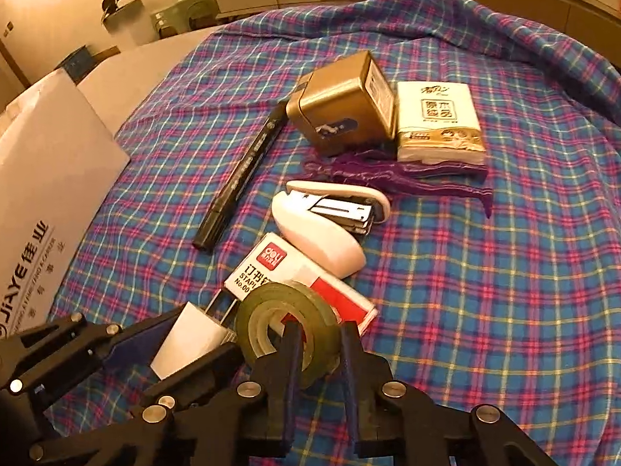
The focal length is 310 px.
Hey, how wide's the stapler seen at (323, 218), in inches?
2.1 in.
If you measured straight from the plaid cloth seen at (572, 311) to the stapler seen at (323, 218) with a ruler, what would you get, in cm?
14.6 cm.
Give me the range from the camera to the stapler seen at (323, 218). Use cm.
15.4 cm.
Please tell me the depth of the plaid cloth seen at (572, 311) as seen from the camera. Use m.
0.123 m.
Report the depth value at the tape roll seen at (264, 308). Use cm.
13.0 cm.
